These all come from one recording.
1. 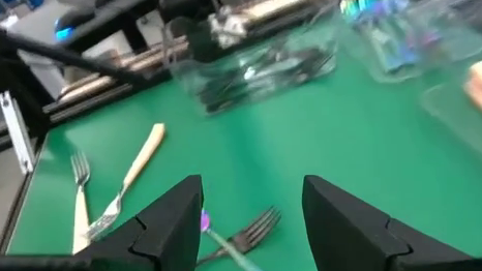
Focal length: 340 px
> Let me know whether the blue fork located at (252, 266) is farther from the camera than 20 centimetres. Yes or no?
yes
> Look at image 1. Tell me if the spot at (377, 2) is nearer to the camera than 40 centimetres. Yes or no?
no
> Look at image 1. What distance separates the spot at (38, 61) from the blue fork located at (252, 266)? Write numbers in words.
fifty-seven centimetres
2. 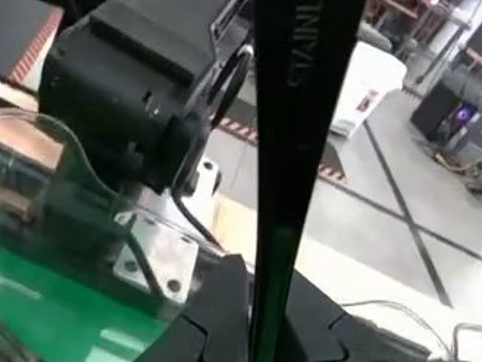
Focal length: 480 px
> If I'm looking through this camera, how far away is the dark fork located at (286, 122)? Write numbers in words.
six centimetres
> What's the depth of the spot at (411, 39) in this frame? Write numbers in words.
five hundred twenty-seven centimetres
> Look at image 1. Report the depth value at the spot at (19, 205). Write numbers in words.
fifty centimetres
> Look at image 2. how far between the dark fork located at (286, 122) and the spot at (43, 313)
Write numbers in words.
twenty-five centimetres
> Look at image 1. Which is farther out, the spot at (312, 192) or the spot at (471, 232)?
the spot at (471, 232)
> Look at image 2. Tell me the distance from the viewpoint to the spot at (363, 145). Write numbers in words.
three hundred seventy centimetres
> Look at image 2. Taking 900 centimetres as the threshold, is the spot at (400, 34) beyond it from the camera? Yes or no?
no
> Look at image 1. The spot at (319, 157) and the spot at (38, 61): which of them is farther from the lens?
the spot at (38, 61)
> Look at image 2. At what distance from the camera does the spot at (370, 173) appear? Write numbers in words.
three hundred thirty-one centimetres
